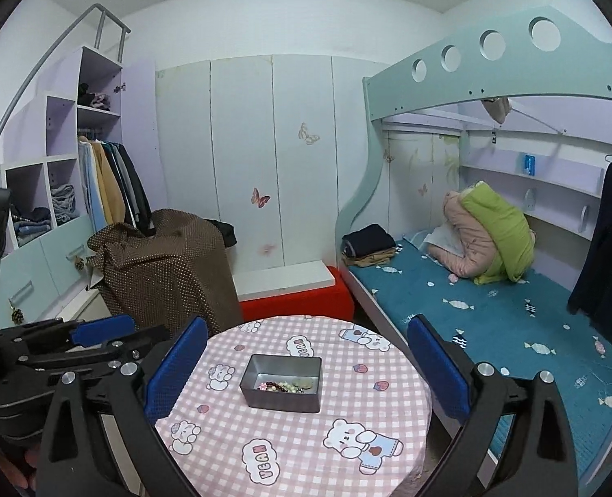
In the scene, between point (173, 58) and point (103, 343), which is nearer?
point (103, 343)

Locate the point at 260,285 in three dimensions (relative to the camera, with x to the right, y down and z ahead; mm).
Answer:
(-275, 228, 1508)

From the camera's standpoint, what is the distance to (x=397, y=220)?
1798 millimetres

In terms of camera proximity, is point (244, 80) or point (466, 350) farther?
point (244, 80)

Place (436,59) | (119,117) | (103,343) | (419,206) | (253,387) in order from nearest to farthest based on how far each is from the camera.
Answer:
(103,343)
(253,387)
(436,59)
(119,117)
(419,206)

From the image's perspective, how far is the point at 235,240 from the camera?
4.952 feet

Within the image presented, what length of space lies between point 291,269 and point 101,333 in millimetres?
1563

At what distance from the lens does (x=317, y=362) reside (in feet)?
1.510

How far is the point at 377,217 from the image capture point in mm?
1757

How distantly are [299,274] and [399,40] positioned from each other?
1.932m

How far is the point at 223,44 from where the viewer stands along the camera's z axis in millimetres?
1146

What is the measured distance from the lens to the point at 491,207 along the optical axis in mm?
1161

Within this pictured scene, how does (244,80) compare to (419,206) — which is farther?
(419,206)

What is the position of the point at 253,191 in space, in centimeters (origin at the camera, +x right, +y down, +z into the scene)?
(-32.9, -36.0, 154.2)

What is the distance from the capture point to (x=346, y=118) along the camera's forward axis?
1481mm

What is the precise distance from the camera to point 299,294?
1470mm

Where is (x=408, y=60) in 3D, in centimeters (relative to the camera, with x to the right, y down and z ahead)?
(50.2, -92.2, 90.2)

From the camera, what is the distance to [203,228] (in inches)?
45.53

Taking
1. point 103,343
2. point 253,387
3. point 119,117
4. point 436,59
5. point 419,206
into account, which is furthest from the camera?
point 419,206

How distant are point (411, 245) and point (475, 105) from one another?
1279 mm

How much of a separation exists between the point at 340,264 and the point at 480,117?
1.619m

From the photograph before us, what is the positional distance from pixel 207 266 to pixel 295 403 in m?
0.783

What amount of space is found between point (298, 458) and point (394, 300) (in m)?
0.985
